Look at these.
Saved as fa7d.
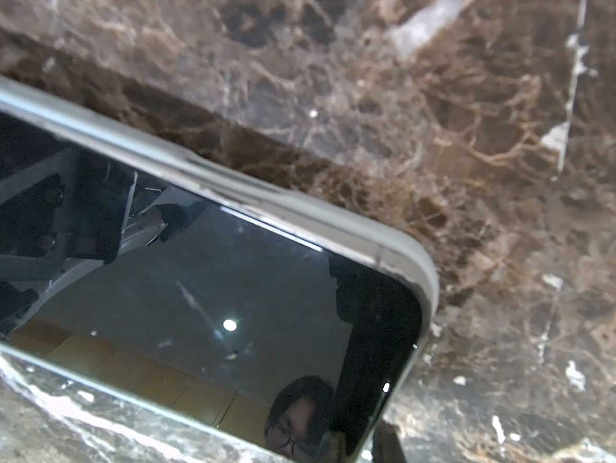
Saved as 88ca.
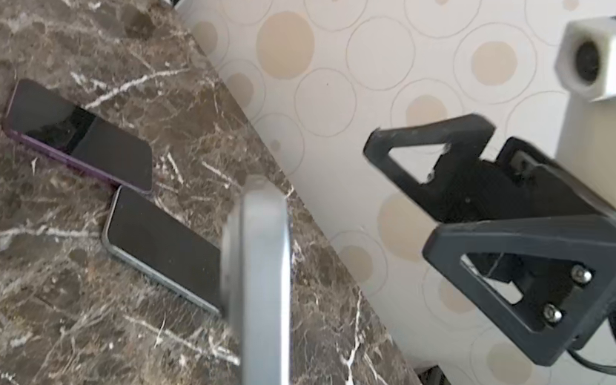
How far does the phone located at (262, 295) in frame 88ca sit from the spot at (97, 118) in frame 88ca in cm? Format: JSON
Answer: {"estimate_cm": 45.4}
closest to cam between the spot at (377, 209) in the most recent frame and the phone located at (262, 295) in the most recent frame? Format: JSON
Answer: {"estimate": "phone located at (262, 295) in the most recent frame"}
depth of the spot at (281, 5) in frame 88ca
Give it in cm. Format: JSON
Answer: {"estimate_cm": 78.9}
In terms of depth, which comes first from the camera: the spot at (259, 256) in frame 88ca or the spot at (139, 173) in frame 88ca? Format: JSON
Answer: {"estimate": "spot at (259, 256) in frame 88ca"}
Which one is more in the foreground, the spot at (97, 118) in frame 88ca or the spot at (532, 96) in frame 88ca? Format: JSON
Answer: {"estimate": "spot at (97, 118) in frame 88ca"}
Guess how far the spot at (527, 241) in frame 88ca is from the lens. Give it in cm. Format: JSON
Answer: {"estimate_cm": 21.9}
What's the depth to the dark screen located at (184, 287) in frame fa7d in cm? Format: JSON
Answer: {"estimate_cm": 9.2}
